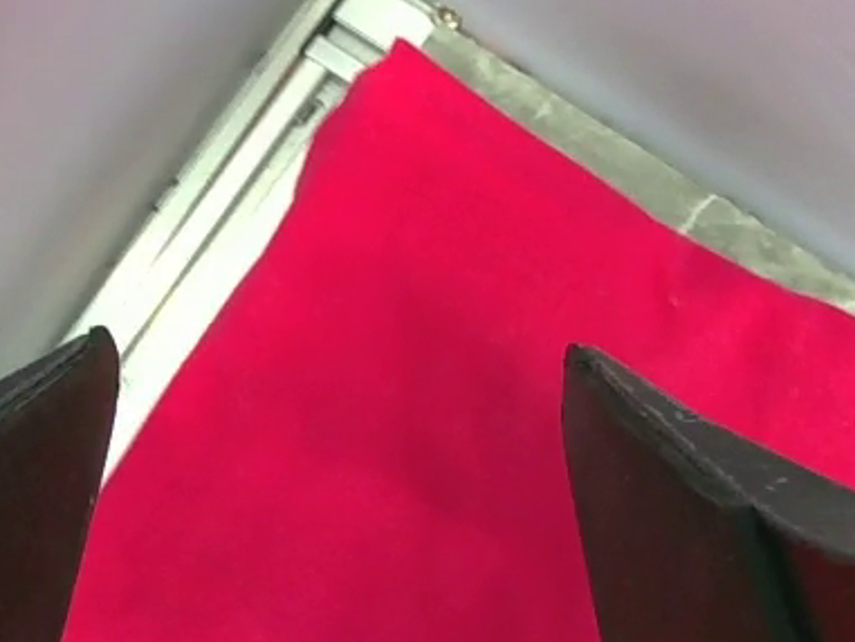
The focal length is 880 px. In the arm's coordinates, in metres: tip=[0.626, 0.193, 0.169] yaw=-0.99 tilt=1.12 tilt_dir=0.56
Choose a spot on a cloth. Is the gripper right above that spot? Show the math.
Cloth: at (335, 582)
Spot straight below the gripper: (339, 410)
Offset right in the picture: about 0.000 m
Offset up in the picture: about -0.050 m
Picture right, in the arm's axes = (cos(yaw), sin(yaw)) = (cos(-0.99), sin(-0.99)) = (0.549, -0.836)
Picture up, in the arm's axes = (-sin(yaw), cos(yaw)) = (0.836, 0.549)
Move = offset right * picture right + offset up * picture up = 0.000 * (0.549, -0.836) + (-0.050) * (0.836, 0.549) = (-0.042, -0.027) m
Target = tip + move = (0.626, 0.193) + (-0.042, -0.027) = (0.584, 0.166) m
Length of the move = sqrt((-0.042)^2 + (-0.027)^2) = 0.050 m
Lined up (within 0.02 m)? 0.050 >= 0.02, so no
